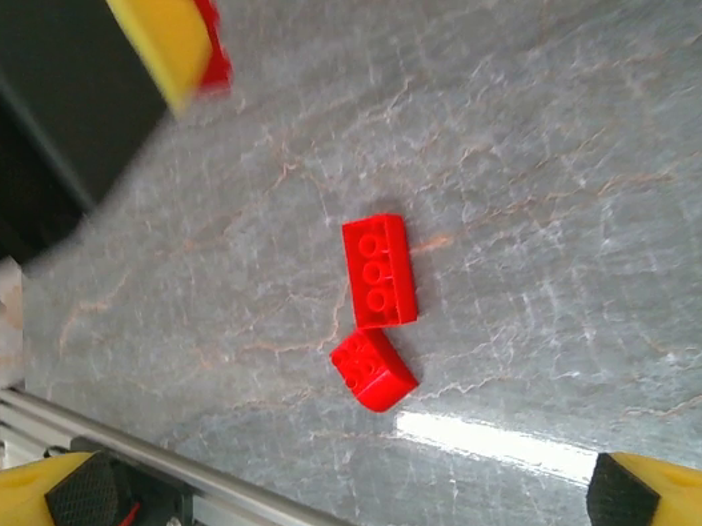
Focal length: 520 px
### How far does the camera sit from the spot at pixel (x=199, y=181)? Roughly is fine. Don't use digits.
forty-three centimetres

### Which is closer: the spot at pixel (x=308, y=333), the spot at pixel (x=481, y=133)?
the spot at pixel (x=481, y=133)

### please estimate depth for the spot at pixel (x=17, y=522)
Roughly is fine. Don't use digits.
seven centimetres

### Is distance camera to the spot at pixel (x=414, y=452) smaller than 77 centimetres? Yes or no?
yes

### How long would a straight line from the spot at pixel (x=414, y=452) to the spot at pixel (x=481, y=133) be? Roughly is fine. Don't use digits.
nineteen centimetres

